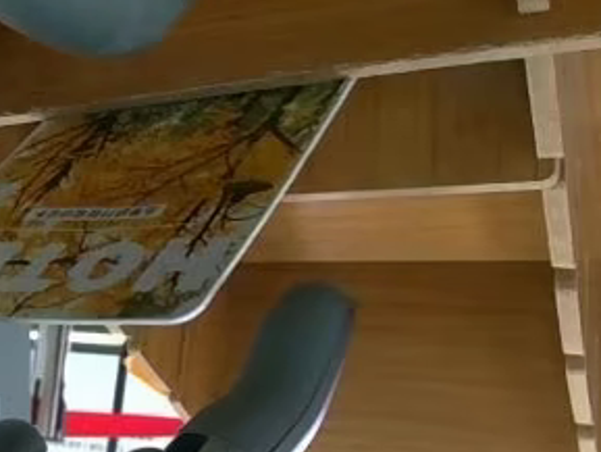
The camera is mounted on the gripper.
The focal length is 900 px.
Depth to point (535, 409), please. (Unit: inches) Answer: 9.2 inches
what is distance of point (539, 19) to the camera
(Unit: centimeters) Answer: 12.5 centimeters
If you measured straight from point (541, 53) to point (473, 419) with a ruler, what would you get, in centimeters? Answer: 13.1 centimeters
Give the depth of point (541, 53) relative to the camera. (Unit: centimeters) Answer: 12.7 centimeters
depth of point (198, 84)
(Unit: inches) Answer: 5.6 inches
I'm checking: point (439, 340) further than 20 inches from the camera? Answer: No
